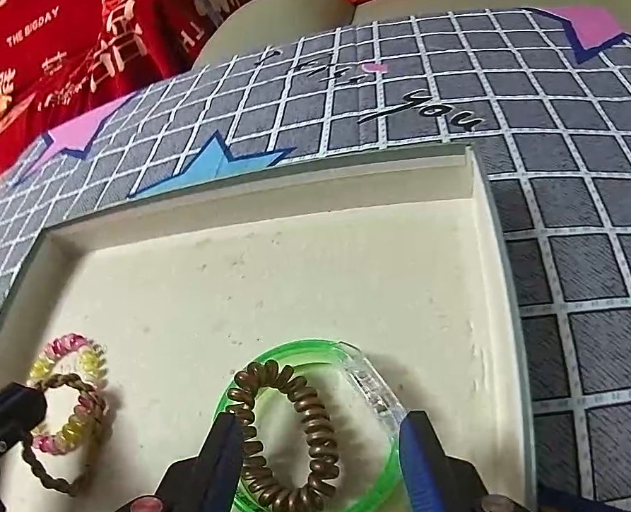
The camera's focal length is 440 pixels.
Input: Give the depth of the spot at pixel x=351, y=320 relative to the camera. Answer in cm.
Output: around 19.1 cm
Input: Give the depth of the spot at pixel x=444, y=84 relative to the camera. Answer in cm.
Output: around 30.0 cm
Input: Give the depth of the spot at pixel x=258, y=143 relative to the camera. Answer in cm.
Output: around 31.1 cm
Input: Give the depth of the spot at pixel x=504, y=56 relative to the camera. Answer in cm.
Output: around 31.1 cm
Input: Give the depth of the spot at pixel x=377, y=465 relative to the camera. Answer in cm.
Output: around 14.7 cm
